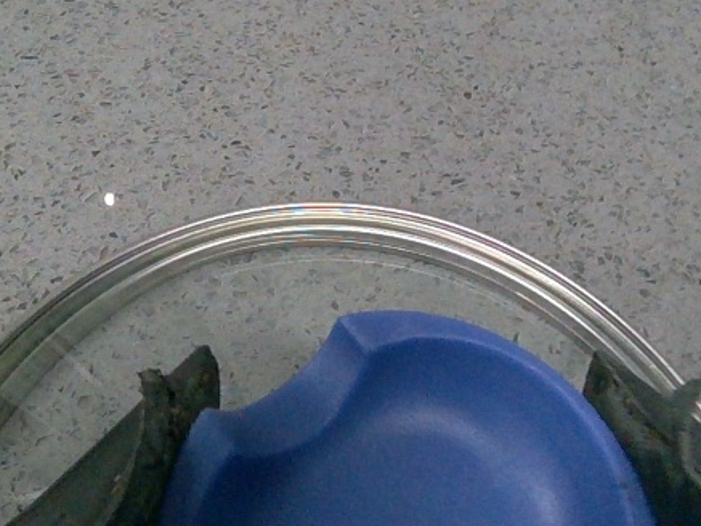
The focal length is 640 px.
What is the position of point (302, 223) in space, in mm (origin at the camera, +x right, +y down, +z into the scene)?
(-12, -10, 156)

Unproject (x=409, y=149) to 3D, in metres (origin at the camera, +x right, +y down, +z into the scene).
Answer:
(0.017, -0.033, 0.186)

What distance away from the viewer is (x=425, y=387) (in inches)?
3.24

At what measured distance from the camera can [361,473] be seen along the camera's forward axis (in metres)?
0.078

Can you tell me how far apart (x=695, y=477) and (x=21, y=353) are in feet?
0.387

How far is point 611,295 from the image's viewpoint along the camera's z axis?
16.4cm

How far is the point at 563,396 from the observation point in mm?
79

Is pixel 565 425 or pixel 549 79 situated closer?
pixel 565 425

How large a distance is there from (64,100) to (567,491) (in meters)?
0.167

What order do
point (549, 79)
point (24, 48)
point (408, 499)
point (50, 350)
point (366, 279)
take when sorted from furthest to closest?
point (549, 79), point (24, 48), point (366, 279), point (50, 350), point (408, 499)

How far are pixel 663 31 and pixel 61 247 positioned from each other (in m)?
0.227

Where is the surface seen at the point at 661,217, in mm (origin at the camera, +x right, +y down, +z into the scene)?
(89, -13, 184)

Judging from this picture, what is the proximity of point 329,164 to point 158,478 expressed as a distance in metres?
0.119

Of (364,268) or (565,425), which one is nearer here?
(565,425)

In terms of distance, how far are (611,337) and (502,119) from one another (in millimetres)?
82

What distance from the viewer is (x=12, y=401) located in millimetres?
124

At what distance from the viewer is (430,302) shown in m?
0.155

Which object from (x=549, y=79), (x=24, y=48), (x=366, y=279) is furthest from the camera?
(x=549, y=79)

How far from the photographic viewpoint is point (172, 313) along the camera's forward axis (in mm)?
142

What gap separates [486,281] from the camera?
0.518 feet

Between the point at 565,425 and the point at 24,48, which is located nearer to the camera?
the point at 565,425

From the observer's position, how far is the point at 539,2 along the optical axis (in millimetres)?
244
